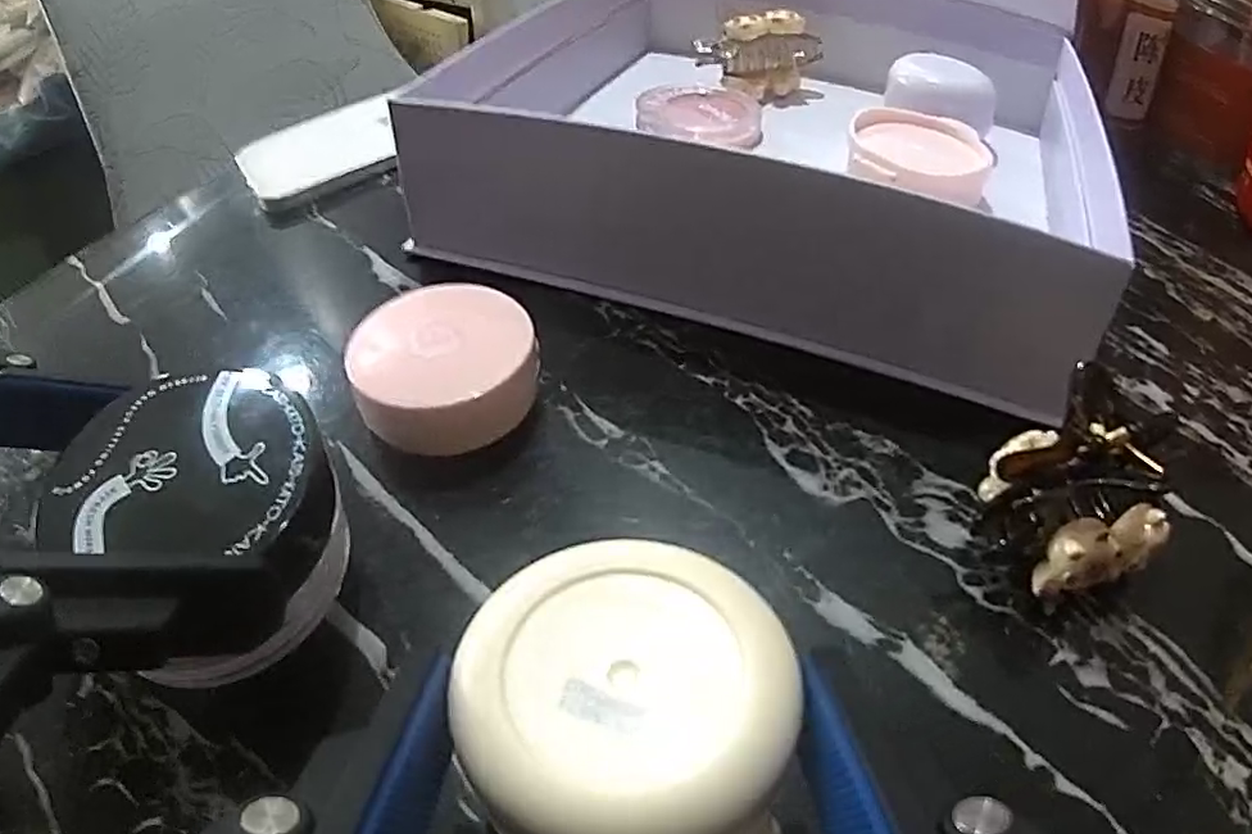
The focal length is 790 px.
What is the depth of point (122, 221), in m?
0.711
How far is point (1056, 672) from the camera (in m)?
0.156
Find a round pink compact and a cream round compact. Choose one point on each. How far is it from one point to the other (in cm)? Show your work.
Round pink compact: pixel (439, 366), depth ≈ 19.2 cm
Cream round compact: pixel (625, 684), depth ≈ 10.7 cm
Gap in the image plane ≈ 7.1 cm
Depth gap = 19.2 − 10.7 = 8.5 cm
Distance = √(gap in the image plane² + depth gap²) = √(7.1² + 8.5²) = 11.1 cm
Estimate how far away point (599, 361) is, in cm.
22.6
